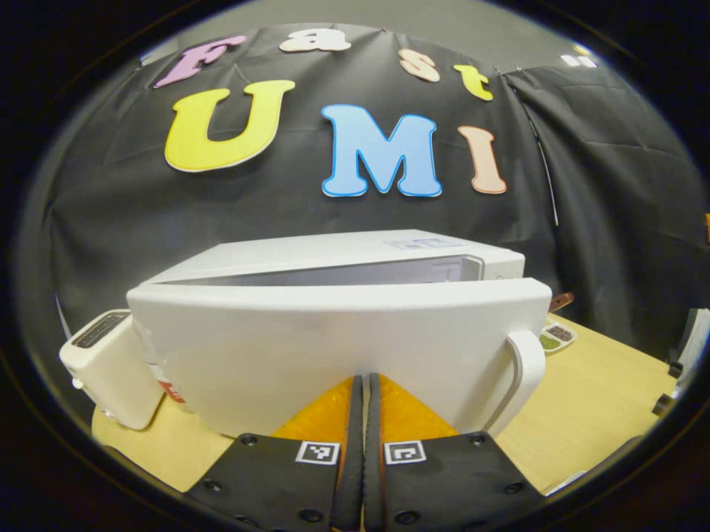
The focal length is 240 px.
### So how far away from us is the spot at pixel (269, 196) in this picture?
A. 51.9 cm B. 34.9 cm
A

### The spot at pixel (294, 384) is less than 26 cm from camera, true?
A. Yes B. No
A

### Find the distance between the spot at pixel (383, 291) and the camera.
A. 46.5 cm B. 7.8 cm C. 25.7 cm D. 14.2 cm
D

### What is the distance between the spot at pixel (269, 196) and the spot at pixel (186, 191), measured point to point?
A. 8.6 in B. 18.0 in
A

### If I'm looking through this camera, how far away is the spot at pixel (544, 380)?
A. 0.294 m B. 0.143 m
A

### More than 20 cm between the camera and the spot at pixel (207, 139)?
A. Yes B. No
A

